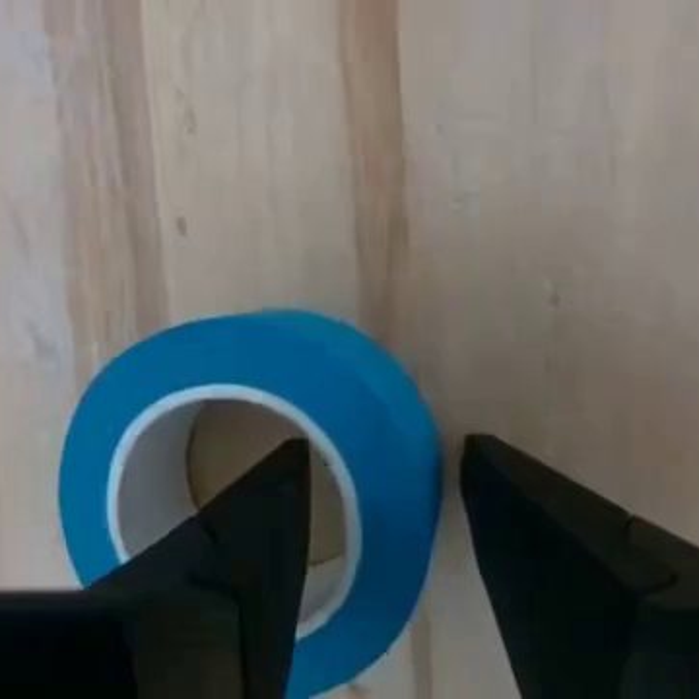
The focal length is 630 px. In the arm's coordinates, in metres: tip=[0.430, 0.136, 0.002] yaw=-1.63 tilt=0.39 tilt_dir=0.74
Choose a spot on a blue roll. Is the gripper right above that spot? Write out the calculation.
Blue roll: at (288, 360)
Where the gripper would land: (388, 461)
Offset right in the image: about -0.010 m
Offset up in the image: about 0.019 m
Image right, in the arm's axes = (cos(yaw), sin(yaw)) = (cos(-1.63), sin(-1.63)) = (-0.059, -0.998)
Image up, in the arm's axes = (-sin(yaw), cos(yaw)) = (0.998, -0.059)
Move = offset right * image right + offset up * image up = -0.010 * (-0.059, -0.998) + 0.019 * (0.998, -0.059) = (0.020, 0.009) m
New position = tip + move = (0.430, 0.136) + (0.020, 0.009) = (0.450, 0.145) m
Distance to move = sqrt(0.020^2 + 0.009^2) = 0.022 m
Lined up (within 0.02 m)? 0.022 >= 0.02, so no
